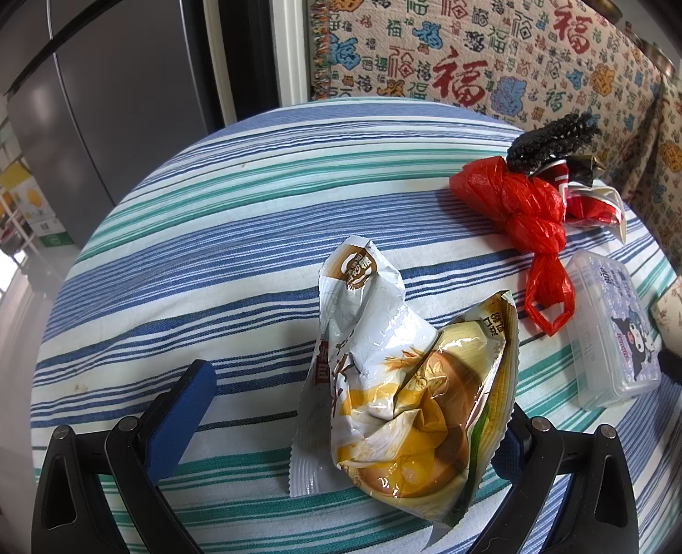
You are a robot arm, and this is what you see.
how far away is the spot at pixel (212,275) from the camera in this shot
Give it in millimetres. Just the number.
137
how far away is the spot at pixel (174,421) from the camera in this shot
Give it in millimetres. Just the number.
69
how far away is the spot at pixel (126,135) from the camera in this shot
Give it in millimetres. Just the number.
452
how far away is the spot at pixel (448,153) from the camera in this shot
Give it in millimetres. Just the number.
231
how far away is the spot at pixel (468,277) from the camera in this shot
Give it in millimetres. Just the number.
141
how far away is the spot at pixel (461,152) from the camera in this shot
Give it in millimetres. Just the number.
237
